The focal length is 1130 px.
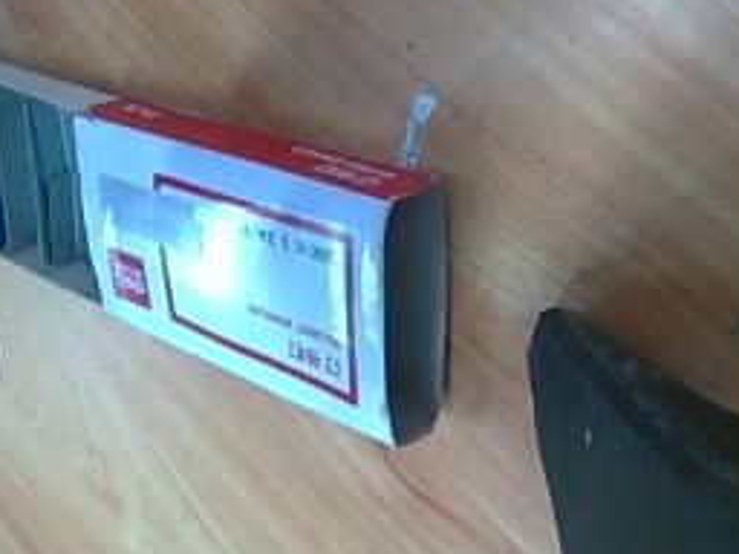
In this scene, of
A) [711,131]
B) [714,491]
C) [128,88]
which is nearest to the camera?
[714,491]

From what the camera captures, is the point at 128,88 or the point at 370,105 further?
the point at 128,88

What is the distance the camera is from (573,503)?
134 millimetres

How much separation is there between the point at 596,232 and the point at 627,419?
0.038m

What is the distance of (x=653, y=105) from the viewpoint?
0.133m

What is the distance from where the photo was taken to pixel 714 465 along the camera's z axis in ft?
0.314

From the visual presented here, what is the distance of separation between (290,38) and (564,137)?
1.85 inches

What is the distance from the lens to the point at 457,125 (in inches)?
6.00

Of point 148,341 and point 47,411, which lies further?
point 47,411

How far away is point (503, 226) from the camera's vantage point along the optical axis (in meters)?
0.154

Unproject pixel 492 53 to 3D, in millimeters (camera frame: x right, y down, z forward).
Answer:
(16, -29, 144)

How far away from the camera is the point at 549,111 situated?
0.142 metres

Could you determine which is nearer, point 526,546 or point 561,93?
point 561,93

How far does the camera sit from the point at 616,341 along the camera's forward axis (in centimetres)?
13.5

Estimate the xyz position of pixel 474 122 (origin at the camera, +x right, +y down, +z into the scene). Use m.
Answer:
(0.014, -0.021, 0.150)

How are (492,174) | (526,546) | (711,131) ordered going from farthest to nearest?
(526,546)
(492,174)
(711,131)

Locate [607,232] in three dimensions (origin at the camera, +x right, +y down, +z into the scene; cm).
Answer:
(3.0, -0.6, 14.3)

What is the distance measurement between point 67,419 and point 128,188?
8.5cm

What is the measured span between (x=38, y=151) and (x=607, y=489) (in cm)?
13.0

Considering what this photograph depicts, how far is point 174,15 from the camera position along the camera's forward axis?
0.181 meters

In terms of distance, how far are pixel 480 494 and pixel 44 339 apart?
0.114 meters

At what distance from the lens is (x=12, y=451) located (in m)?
0.274

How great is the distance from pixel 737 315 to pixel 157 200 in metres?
0.090
